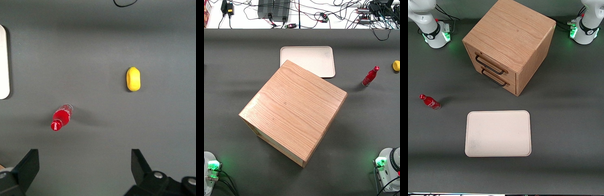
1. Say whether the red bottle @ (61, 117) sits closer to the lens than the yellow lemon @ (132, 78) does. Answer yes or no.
yes
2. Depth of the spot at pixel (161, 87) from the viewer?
about 23.8 inches
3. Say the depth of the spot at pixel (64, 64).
about 22.6 inches
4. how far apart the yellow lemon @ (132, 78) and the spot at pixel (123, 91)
about 3.0 inches
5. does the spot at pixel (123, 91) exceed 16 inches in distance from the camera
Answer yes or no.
yes
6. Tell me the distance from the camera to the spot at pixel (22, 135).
about 24.0 inches
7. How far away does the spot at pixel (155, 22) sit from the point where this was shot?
about 22.4 inches
